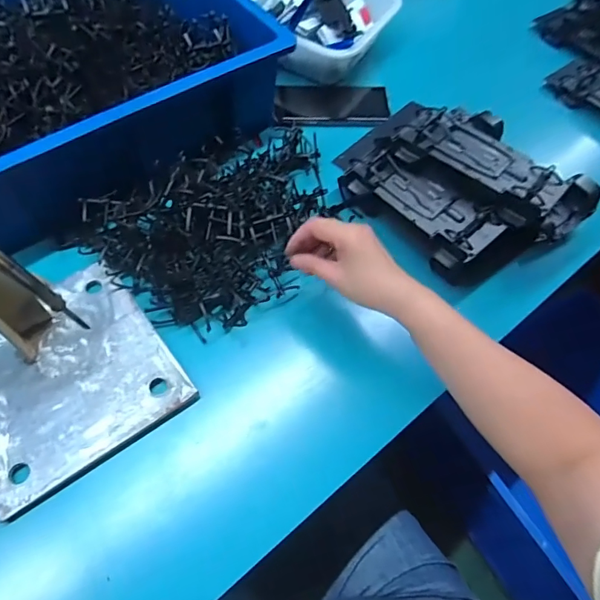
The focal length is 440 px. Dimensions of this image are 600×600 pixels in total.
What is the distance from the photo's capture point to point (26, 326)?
0.416 metres

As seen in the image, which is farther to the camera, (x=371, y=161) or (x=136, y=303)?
(x=371, y=161)

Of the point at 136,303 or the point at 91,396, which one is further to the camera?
the point at 136,303

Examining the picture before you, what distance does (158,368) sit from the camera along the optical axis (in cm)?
40.7

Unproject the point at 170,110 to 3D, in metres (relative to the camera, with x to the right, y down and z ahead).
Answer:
(-0.144, -0.199, 0.486)

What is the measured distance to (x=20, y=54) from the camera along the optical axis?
0.478m

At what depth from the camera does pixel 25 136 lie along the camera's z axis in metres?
0.485

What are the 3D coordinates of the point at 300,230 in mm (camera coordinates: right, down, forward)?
(-3, -58, 402)

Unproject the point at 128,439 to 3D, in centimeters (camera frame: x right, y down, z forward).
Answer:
(-15.7, 12.8, 37.0)

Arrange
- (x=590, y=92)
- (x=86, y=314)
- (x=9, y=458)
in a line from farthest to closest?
(x=590, y=92), (x=86, y=314), (x=9, y=458)

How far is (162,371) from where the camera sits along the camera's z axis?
0.405 m

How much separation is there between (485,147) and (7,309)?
508mm

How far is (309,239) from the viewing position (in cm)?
40.1

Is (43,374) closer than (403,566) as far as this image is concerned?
Yes

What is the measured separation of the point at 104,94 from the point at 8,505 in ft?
1.490

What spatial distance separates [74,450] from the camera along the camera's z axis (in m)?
0.358

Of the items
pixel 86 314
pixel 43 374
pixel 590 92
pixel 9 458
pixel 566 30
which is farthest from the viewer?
pixel 566 30

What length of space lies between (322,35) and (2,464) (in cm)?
62.6

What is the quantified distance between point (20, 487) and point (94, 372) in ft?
0.379

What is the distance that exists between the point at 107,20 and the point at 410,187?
37.9 centimetres

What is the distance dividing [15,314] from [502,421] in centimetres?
45.3

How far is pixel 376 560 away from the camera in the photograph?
1.611 feet

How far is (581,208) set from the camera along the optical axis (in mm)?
476
